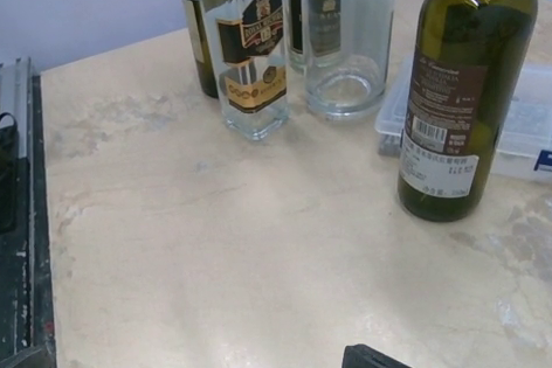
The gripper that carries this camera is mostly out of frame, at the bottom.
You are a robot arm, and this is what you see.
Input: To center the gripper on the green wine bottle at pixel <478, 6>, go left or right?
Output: Right, judging by the image.
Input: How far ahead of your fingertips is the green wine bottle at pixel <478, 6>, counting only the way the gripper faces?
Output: 0.251 m forward.
